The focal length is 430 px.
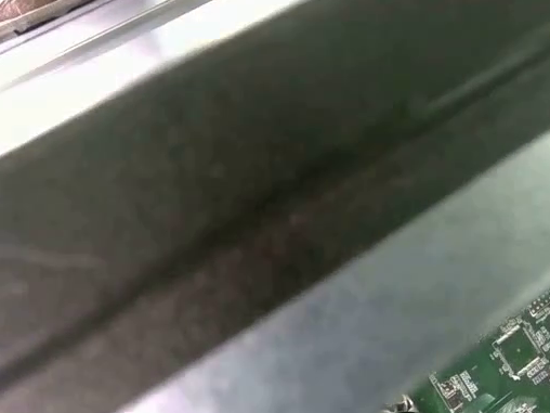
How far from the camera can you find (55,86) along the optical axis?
0.639 feet

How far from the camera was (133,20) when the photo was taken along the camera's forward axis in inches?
8.03

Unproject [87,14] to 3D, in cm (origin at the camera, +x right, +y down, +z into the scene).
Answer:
(-8.8, -9.0, 20.1)

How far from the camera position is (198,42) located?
20.6cm

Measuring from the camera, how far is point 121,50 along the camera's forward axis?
201mm

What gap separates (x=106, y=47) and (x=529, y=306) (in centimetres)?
22.2

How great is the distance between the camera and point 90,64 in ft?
0.65

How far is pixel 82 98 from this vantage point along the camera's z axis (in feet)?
0.64

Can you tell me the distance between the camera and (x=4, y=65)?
192mm

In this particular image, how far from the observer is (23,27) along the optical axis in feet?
0.64

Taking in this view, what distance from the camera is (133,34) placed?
20.3 cm

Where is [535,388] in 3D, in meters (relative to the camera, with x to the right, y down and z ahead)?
(0.109, 0.076, 0.175)

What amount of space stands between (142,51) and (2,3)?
62mm

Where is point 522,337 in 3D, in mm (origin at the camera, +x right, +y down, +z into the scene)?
(104, 55, 179)
